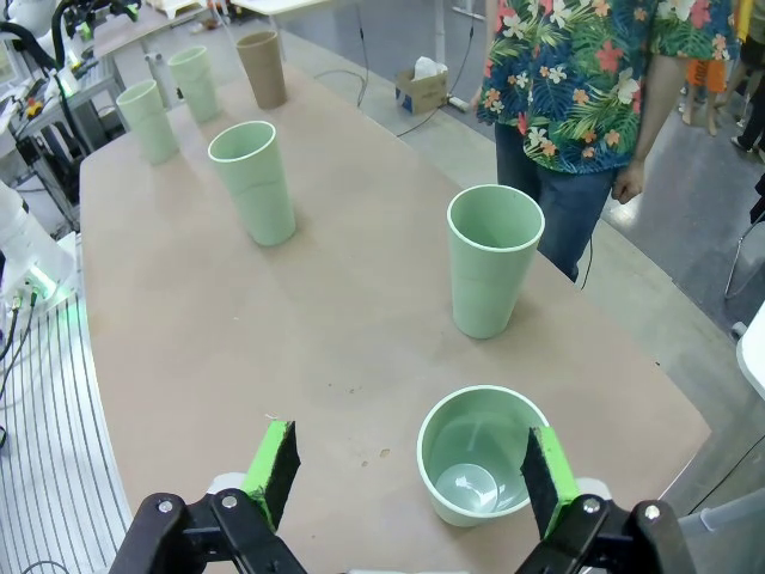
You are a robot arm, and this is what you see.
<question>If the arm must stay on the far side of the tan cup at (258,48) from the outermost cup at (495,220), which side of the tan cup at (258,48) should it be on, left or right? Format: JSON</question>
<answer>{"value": "left"}</answer>
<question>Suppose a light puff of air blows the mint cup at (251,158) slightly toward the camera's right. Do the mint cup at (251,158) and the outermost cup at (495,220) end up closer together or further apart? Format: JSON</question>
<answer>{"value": "closer together"}</answer>
